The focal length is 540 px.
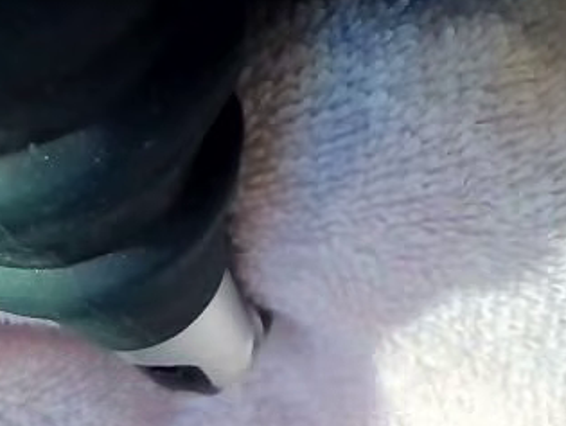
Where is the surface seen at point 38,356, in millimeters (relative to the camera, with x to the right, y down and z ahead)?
(-39, 23, 84)

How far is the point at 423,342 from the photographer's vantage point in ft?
0.293

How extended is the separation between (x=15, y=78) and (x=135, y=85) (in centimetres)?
1.3

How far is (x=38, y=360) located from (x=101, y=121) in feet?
0.159

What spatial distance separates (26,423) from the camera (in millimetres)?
85

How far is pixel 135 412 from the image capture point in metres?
0.094

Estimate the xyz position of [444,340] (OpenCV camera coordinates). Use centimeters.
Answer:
(2.5, 2.0, 8.8)

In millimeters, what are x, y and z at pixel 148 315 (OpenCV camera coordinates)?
(-16, 12, 65)

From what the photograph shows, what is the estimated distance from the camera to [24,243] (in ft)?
0.188

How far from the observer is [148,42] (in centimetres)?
5.6

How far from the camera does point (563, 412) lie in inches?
3.37

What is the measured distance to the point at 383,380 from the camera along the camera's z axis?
0.318ft

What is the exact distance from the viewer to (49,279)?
5.9 centimetres

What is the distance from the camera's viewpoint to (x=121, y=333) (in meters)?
0.065
